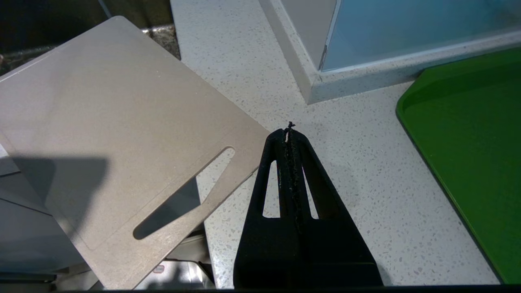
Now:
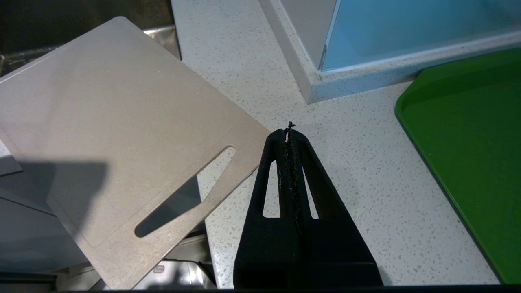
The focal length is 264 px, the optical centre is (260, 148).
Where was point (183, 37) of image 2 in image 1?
[182, 37]
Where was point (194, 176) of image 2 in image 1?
[193, 177]
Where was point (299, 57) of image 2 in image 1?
[299, 57]
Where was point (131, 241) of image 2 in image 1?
[129, 243]
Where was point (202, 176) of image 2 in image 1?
[202, 177]
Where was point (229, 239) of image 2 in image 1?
[229, 242]
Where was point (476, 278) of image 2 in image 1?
[477, 281]
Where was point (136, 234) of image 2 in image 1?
[135, 236]
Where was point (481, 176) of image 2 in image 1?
[483, 177]
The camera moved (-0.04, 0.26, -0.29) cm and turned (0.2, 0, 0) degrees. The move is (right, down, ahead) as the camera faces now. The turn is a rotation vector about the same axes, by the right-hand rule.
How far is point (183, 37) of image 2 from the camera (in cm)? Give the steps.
Same point in image 1: (182, 37)
Lens distortion: small
Corrected for the turn = (182, 37) rotated by (-0.2, 0, 0) degrees = (182, 38)
Shift in x = 182 - 183 = -1 px, too small to triangulate
Estimated depth ≈ 42.4 cm
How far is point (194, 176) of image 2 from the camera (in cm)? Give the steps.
Same point in image 1: (193, 177)
Lens distortion: small
Corrected for the turn = (193, 177) rotated by (-0.2, 0, 0) degrees = (193, 178)
Shift in y = 178 - 176 = 2 px, too small to triangulate
Estimated depth ≈ 31.0 cm
